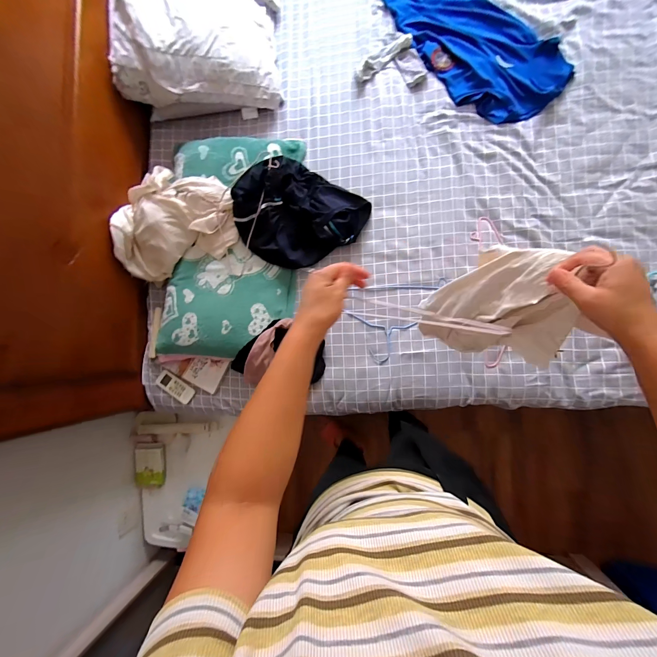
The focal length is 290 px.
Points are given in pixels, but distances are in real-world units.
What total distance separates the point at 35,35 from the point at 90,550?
60.93 inches

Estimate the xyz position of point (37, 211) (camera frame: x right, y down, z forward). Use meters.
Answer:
(-0.681, -0.274, 0.674)

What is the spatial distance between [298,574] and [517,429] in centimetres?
139.8

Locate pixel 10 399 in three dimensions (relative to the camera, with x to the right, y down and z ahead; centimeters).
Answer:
(-75.4, 16.8, 68.2)

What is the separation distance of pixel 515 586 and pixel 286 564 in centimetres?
17.2

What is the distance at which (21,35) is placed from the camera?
2.261 feet

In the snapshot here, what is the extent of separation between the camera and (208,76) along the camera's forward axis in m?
0.867

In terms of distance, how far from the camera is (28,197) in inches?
25.97

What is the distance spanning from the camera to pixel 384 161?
0.903 metres

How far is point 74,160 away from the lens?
747 mm

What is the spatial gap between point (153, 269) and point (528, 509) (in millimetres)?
1711

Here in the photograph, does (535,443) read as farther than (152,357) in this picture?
Yes

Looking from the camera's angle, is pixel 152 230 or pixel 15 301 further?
pixel 152 230

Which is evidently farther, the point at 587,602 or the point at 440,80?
the point at 440,80

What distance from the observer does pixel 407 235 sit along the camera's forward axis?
0.885 metres

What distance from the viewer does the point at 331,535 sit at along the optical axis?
255 millimetres

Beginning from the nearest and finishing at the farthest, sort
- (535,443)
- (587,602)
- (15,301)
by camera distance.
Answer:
1. (587,602)
2. (15,301)
3. (535,443)

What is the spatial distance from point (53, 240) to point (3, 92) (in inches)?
12.59

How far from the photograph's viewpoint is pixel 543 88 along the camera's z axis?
0.838m

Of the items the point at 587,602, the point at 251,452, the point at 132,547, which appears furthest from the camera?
the point at 132,547

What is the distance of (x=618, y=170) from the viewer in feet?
2.695

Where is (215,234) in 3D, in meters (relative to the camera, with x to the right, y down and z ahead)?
(-0.337, -0.282, 0.863)

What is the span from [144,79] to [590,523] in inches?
88.23
